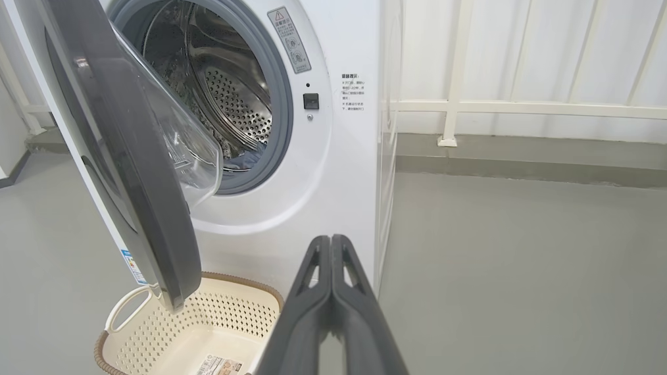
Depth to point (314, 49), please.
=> 39.9 cm
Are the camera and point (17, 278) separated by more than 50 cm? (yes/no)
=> yes
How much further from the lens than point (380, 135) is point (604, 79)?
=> 62.6 cm
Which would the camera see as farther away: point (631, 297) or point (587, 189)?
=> point (587, 189)
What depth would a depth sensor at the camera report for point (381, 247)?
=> 63.9 cm
